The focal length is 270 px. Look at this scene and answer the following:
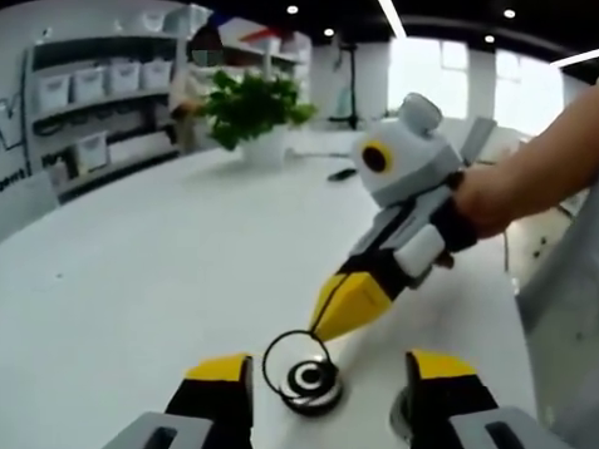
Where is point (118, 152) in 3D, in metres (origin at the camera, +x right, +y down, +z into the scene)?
(-1.616, -0.639, 1.912)

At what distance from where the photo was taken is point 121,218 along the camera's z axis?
49.4 cm

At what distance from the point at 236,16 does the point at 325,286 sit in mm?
4225

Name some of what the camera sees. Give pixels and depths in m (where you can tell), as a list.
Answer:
- small metal wheel [314, 389]: 0.145 m
- thin black rubber ring [294, 358]
- potted plant [250, 107]: 0.691 m

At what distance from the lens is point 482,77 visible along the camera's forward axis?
3436 millimetres

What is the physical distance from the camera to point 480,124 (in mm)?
908

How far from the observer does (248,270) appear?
0.997ft

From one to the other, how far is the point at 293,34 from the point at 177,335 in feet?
15.798

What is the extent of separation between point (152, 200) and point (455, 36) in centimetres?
541.8

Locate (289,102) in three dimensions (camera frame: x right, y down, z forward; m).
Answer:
(-0.034, -0.349, 0.708)

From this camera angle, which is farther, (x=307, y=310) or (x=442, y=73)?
(x=442, y=73)

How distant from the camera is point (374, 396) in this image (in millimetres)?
150

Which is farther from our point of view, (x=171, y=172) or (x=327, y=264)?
(x=171, y=172)

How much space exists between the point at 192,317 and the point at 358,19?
5360 millimetres

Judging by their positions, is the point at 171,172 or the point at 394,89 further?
the point at 394,89

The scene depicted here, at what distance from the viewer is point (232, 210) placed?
48.1cm

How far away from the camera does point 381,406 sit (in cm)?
14.2

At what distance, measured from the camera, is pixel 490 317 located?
19.7 centimetres
